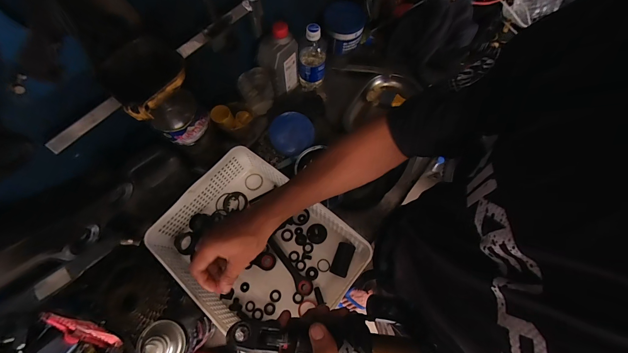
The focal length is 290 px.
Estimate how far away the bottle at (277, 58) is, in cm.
63.8
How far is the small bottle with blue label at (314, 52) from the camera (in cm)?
65.5
